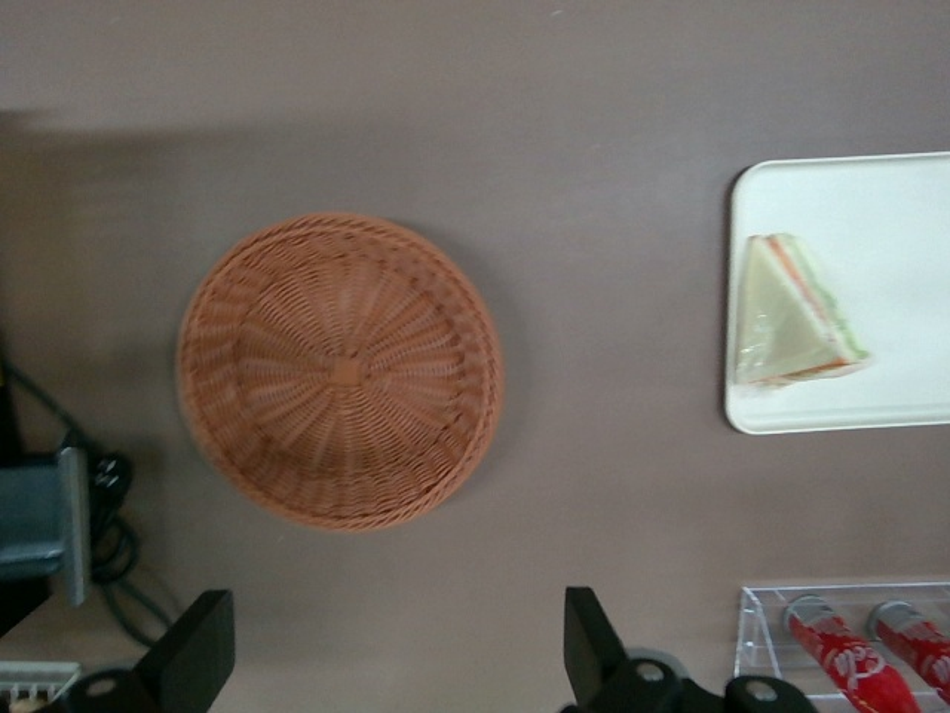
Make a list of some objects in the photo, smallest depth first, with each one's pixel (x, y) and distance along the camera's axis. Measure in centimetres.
wrapped sandwich: [791, 329]; 50.4 cm
red soda can: [869, 682]; 51.9 cm
white rectangular tray: [879, 228]; 55.4 cm
round wicker basket: [342, 372]; 56.0 cm
red soda can: [904, 630]; 60.2 cm
clear plastic bin: [763, 645]; 63.7 cm

